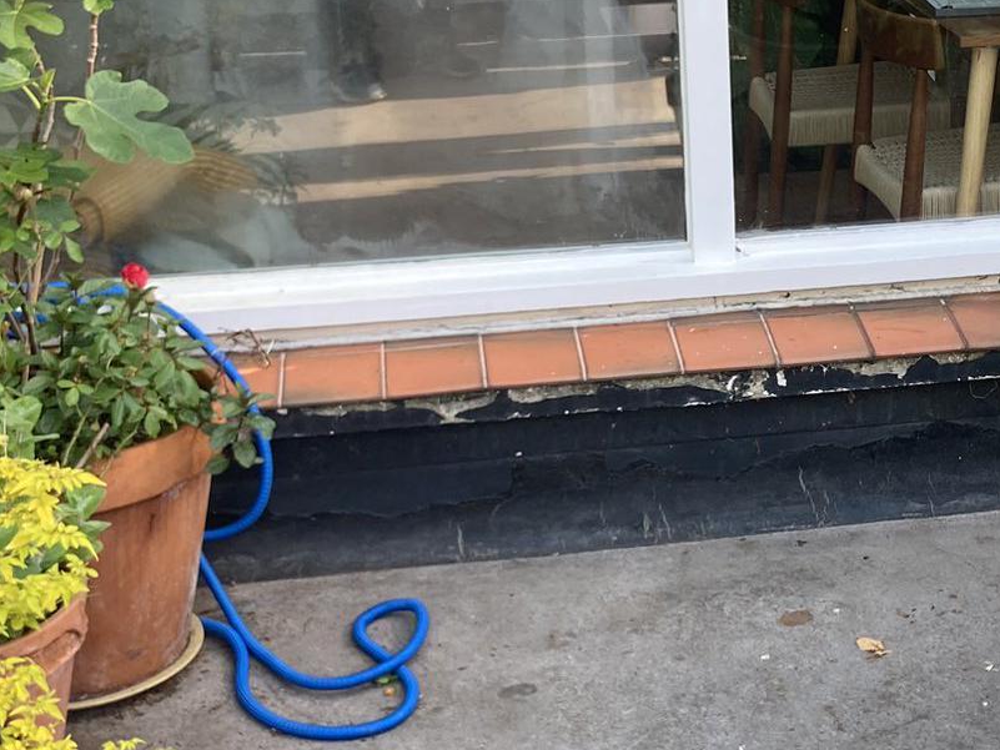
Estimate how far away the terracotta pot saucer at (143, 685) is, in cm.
350.8
